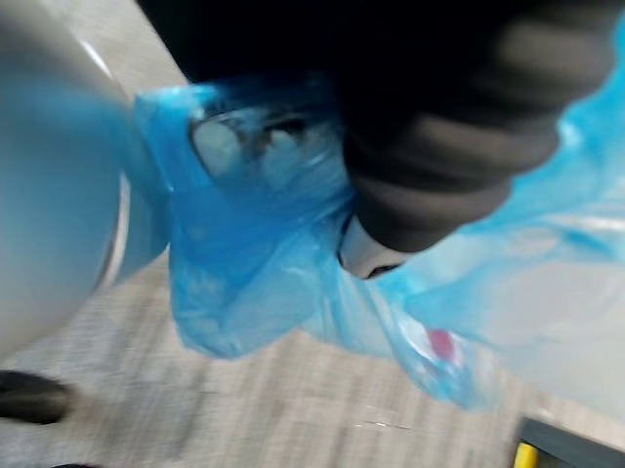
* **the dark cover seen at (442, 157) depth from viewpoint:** 5.4 centimeters
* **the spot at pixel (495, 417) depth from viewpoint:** 101.2 centimeters
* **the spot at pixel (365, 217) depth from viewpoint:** 7.6 centimeters
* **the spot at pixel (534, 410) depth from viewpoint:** 113.5 centimeters
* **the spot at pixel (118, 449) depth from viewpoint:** 49.2 centimeters
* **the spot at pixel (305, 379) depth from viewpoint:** 66.3 centimeters
